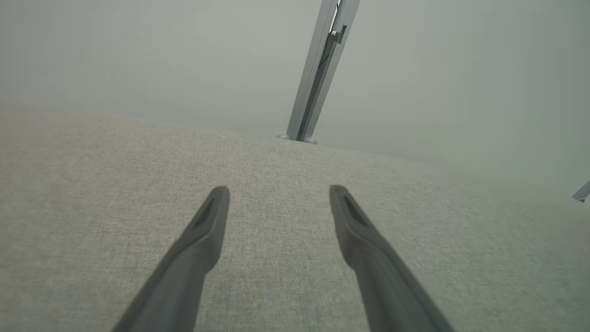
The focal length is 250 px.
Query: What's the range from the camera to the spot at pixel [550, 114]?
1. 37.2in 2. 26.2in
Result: 2.
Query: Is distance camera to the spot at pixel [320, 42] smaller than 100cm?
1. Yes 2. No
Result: 1.
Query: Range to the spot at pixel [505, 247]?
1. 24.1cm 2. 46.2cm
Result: 1.
